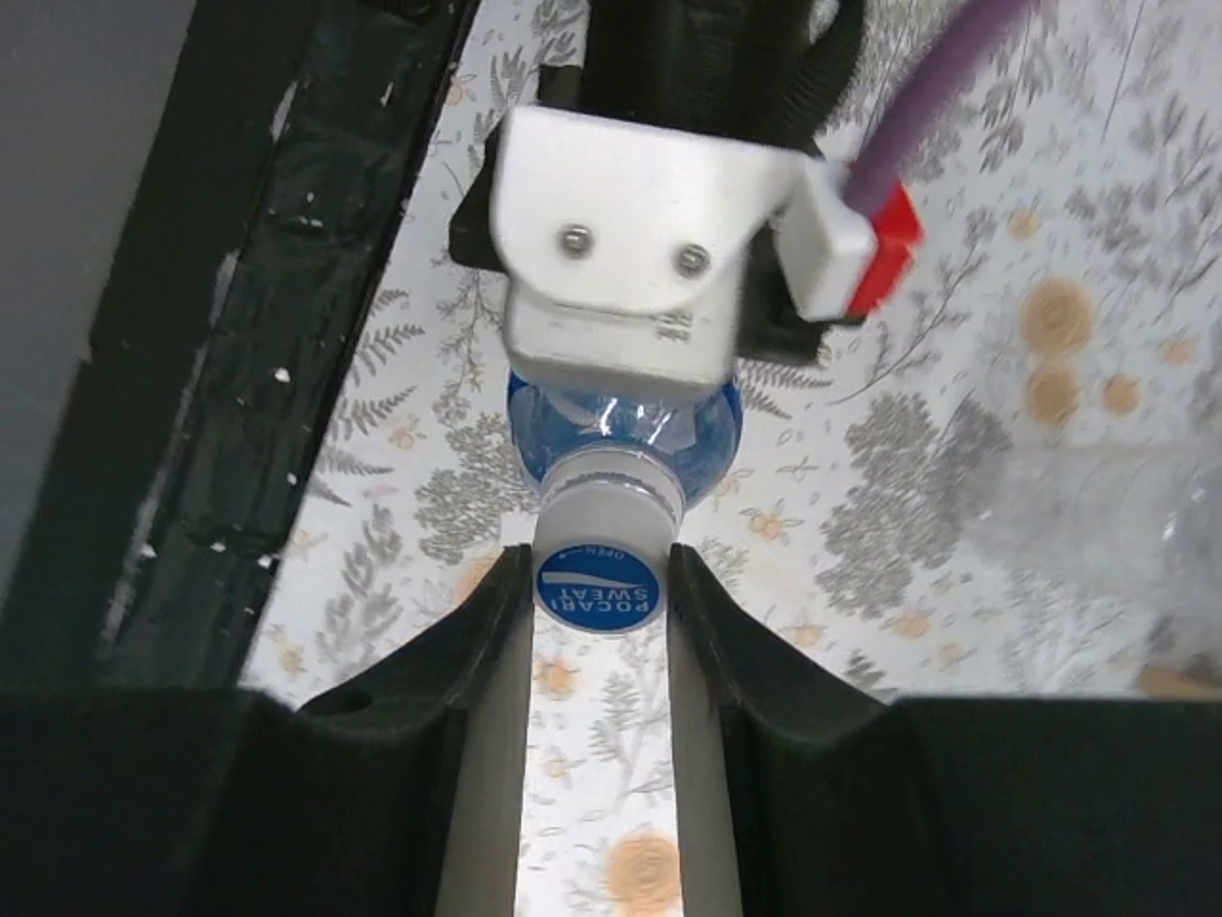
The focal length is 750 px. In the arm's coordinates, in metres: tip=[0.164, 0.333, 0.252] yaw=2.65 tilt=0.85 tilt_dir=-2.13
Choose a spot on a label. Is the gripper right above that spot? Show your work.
Label: at (596, 587)
Going straight down, the gripper lands at: (604, 563)
Gap right in the picture ~ -0.002 m
Gap up in the picture ~ -0.005 m
Picture right, in the arm's axes = (cos(yaw), sin(yaw)) = (cos(2.65), sin(2.65)) = (-0.882, 0.472)
Picture up, in the arm's axes = (-sin(yaw), cos(yaw)) = (-0.472, -0.882)
Move = gap right * picture right + gap up * picture up = -0.002 * (-0.882, 0.472) + (-0.005) * (-0.472, -0.882) = (0.004, 0.003) m
Target = tip + move = (0.164, 0.333) + (0.004, 0.003) = (0.168, 0.336) m
Distance to move = sqrt(0.004**2 + 0.003**2) = 0.005 m
Lined up (within 0.02 m)? 0.005 < 0.02, so yes
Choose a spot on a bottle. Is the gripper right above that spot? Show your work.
Bottle: at (617, 469)
Going straight down, the gripper lands at: (604, 563)
Gap right in the picture ~ 0.003 m
Gap up in the picture ~ 0.018 m
Picture right, in the arm's axes = (cos(yaw), sin(yaw)) = (cos(2.65), sin(2.65)) = (-0.882, 0.472)
Picture up, in the arm's axes = (-sin(yaw), cos(yaw)) = (-0.472, -0.882)
Move = gap right * picture right + gap up * picture up = 0.003 * (-0.882, 0.472) + 0.018 * (-0.472, -0.882) = (-0.011, -0.014) m
Target = tip + move = (0.164, 0.333) + (-0.011, -0.014) = (0.153, 0.319) m
Distance to move = sqrt((-0.011)**2 + (-0.014)**2) = 0.018 m
Lined up (within 0.02 m)? 0.018 < 0.02, so yes
